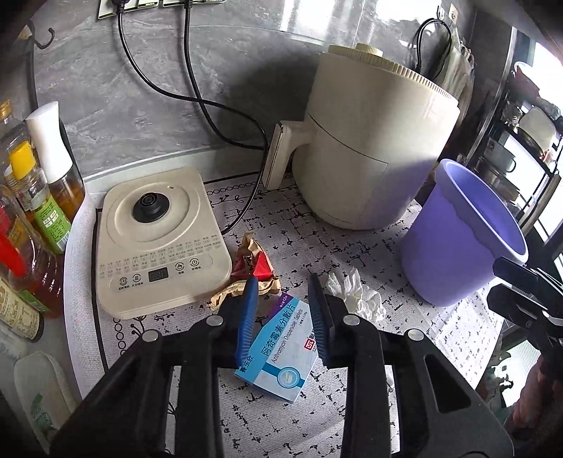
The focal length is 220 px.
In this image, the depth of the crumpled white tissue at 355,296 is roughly 10 in.
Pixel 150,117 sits 10 in from the camera.
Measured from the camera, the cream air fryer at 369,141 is 9 in away.
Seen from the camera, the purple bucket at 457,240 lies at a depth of 7 in.
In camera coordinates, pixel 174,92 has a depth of 10 in.
